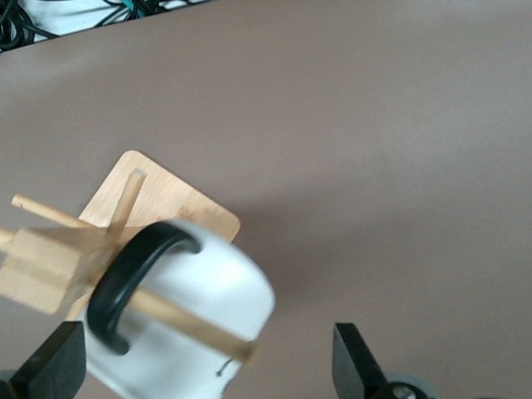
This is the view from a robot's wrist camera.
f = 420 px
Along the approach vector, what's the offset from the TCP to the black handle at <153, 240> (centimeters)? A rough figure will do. roughly 2 cm
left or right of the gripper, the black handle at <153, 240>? left
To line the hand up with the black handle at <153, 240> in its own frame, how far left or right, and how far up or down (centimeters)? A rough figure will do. left: 3 cm and up: 4 cm
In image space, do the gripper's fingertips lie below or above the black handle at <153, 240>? below
